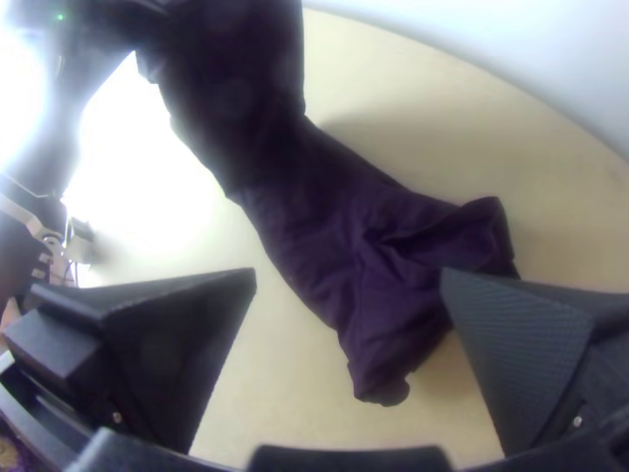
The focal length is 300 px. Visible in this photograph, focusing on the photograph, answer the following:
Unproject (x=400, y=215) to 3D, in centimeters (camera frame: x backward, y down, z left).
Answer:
(-28.0, -1.9, -8.2)

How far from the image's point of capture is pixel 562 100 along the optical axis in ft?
1.095

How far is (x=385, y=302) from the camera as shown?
24.2cm

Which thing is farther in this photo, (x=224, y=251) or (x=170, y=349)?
(x=224, y=251)

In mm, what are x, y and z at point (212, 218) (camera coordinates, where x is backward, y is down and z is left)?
(-399, -22, 141)

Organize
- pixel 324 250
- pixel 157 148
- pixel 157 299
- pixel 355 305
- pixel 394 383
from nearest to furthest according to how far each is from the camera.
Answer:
pixel 157 299 → pixel 394 383 → pixel 355 305 → pixel 324 250 → pixel 157 148

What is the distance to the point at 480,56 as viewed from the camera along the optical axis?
40.2 centimetres

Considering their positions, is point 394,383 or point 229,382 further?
point 229,382

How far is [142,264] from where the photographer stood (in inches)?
16.49

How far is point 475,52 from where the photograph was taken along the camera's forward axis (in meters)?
0.401

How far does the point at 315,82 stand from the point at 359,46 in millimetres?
105

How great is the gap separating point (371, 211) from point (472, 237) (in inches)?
4.07

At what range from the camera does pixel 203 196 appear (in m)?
0.417

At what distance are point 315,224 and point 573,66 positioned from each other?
0.455 m

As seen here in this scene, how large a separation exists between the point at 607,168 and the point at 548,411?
40.7 centimetres

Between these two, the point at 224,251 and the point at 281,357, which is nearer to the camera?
the point at 281,357

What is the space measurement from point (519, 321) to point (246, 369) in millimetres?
325

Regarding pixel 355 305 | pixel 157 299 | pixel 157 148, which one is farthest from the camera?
pixel 157 148

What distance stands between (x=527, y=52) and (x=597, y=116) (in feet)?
0.538

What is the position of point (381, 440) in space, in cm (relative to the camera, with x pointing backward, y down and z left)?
(-25.6, 21.8, -6.1)

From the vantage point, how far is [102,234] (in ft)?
1.566

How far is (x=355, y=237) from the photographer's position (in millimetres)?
291

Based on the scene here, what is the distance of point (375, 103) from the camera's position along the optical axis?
14.85 inches
